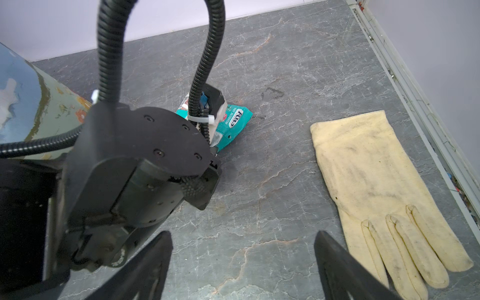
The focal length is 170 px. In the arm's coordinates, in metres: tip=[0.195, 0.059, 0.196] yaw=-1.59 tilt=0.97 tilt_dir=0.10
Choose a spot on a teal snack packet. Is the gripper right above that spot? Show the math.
Teal snack packet: at (237, 117)
Where the gripper would land: (262, 239)
Error right in the image ≈ -0.033 m
Error up in the image ≈ 0.192 m
Image right, in the arm's axes = (cos(yaw), sin(yaw)) = (cos(-1.59), sin(-1.59)) = (-0.019, -1.000)
Image up, in the arm's axes = (-sin(yaw), cos(yaw)) = (1.000, -0.019)
Move = error right × image right + error up × image up = -0.033 × (-0.019, -1.000) + 0.192 × (1.000, -0.019) = (0.193, 0.029) m
New position = tip + move = (0.195, 0.059) + (0.193, 0.029) = (0.388, 0.088) m
Length of the move = √(0.193² + 0.029²) = 0.195 m
Lined up (within 0.02 m)? 0.195 ≥ 0.02, so no
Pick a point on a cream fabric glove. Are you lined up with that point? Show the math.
Cream fabric glove: at (399, 233)
Where the gripper would land: (262, 239)
Error right in the image ≈ 0.183 m
Error up in the image ≈ 0.006 m
Image right, in the arm's axes = (cos(yaw), sin(yaw)) = (cos(-1.59), sin(-1.59)) = (-0.019, -1.000)
Image up, in the arm's axes = (-sin(yaw), cos(yaw)) = (1.000, -0.019)
Move = error right × image right + error up × image up = 0.183 × (-0.019, -1.000) + 0.006 × (1.000, -0.019) = (0.003, -0.183) m
New position = tip + move = (0.195, 0.059) + (0.003, -0.183) = (0.198, -0.124) m
Length of the move = √(0.003² + (-0.183)²) = 0.183 m
Lined up (within 0.02 m)? 0.183 ≥ 0.02, so no
